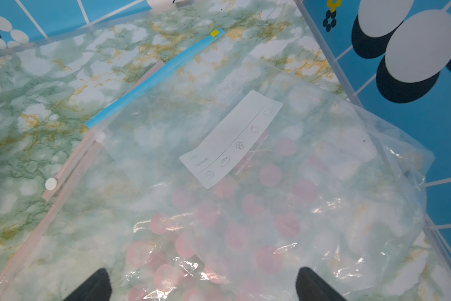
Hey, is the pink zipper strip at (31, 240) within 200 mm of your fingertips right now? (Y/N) N.
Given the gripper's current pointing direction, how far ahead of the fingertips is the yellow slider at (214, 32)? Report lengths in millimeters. 344 mm.
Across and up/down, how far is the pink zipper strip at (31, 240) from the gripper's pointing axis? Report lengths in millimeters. 220 mm left; 102 mm down.
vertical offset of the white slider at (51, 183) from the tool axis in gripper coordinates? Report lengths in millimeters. 50 mm down.
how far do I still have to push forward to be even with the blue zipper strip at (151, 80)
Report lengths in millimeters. 279 mm.
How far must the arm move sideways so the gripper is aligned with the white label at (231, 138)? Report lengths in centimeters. 5 cm right.
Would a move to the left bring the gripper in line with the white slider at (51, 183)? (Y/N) Y.
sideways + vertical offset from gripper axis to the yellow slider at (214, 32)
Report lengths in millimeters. 25 mm right; 137 mm up.
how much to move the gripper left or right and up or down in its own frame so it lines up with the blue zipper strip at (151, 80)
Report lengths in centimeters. 8 cm left; 7 cm up.
